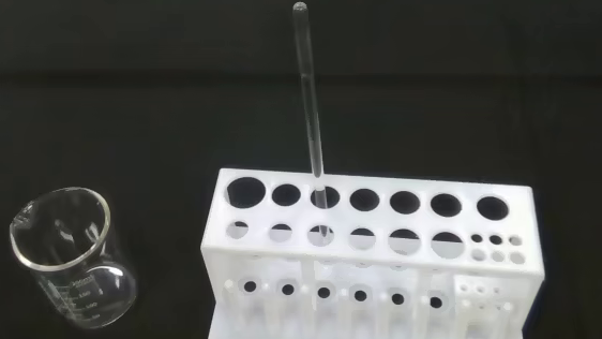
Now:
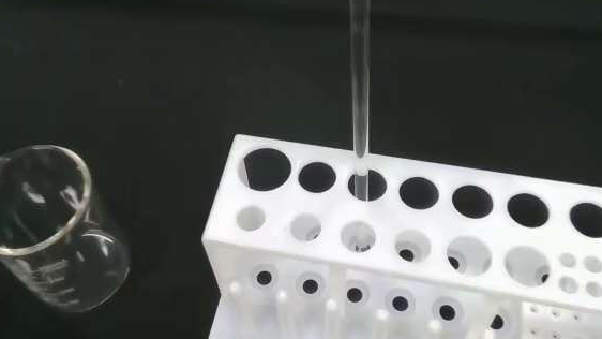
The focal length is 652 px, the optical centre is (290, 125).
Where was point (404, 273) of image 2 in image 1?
[356, 257]
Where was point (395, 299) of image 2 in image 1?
[356, 293]
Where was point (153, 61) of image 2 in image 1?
[144, 124]
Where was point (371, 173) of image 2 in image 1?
[327, 188]
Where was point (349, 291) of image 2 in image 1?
[320, 289]
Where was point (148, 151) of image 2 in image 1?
[146, 196]
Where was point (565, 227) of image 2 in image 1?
[473, 215]
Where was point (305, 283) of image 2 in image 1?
[284, 287]
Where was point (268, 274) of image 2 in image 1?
[253, 283]
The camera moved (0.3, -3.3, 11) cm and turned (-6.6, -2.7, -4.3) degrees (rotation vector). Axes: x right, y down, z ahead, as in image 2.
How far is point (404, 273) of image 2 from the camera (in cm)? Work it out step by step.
Match in image 1: (356, 257)
Lens distortion: small
Without the rotation = (356, 257) rotated by (6.6, 2.7, 4.3) degrees = (379, 186)
Shift in y = 186 - 273 = -87 px
Pixels from centre = 186 - 125 = 61 px
Depth = (focal length * move down - pixels from centre * move ahead) / shift = (652 * (-3.3) - 61 * 11) / (-87) = (-2151.6 - 671) / (-87) = -2822.6 / (-87) = 32.4 cm
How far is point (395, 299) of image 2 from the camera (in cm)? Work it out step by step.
Match in image 1: (356, 293)
Lens distortion: small
Without the rotation = (356, 293) rotated by (6.6, 2.7, 4.3) degrees = (376, 221)
Shift in y = 221 - 299 = -78 px
Pixels from centre = 221 - 125 = 96 px
Depth = (focal length * move down - pixels from centre * move ahead) / shift = (652 * (-3.3) - 96 * 11) / (-78) = (-2151.6 - 1056) / (-78) = -3207.6 / (-78) = 41.1 cm
